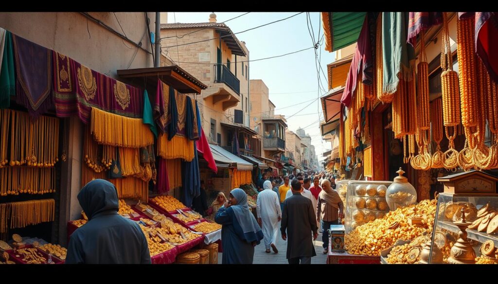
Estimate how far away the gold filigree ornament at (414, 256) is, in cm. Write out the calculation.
Opposite edges: (414, 247), (414, 263)
True size ~ 18.6 cm
Size in the image = 263 - 247 = 16 px
Focal length ~ 370 px
Depth = focal length * true size / size in the image = 370 * 18.6 / 16 = 430.1 cm
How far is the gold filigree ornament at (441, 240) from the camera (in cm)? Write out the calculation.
Opposite edges: (440, 230), (440, 248)
True size ~ 17.0 cm
Size in the image = 248 - 230 = 18 px
Depth = focal length * true size / size in the image = 370 * 17.0 / 18 = 349.4 cm
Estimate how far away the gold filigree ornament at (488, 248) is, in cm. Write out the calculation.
Opposite edges: (488, 240), (488, 257)
True size ~ 13.6 cm
Size in the image = 257 - 240 = 17 px
Depth = focal length * true size / size in the image = 370 * 13.6 / 17 = 296.0 cm
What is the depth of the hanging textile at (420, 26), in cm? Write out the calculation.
Opposite edges: (408, 21), (442, 21)
True size ~ 26.0 cm
Size in the image = 442 - 408 = 34 px
Depth = focal length * true size / size in the image = 370 * 26.0 / 34 = 282.9 cm
